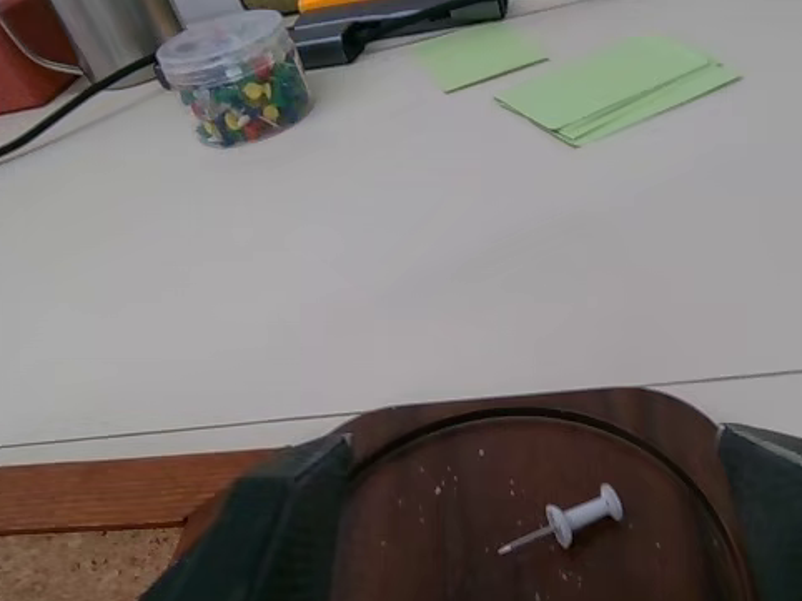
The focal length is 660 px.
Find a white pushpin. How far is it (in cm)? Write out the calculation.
Position in the image: (589, 511)
Endpoints: (502, 554), (616, 496)
Size in pixels = sqrt((616 - 502)**2 + (554 - 496)**2) = 128 px
Real size ~ 2.5 cm
Distance = focal length * real size / size in pixels = 660 * 2.5 / 128 = 12.9 cm
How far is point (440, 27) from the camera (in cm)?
38.1
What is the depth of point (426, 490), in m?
0.14
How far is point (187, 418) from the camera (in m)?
0.18
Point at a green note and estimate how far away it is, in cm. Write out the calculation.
Position in the image: (468, 57)
Endpoints: (428, 69), (524, 37)
Size in pixels = sqrt((524 - 428)**2 + (69 - 37)**2) = 101 px
Real size ~ 5.5 cm
Distance = focal length * real size / size in pixels = 660 * 5.5 / 101 = 35.9 cm
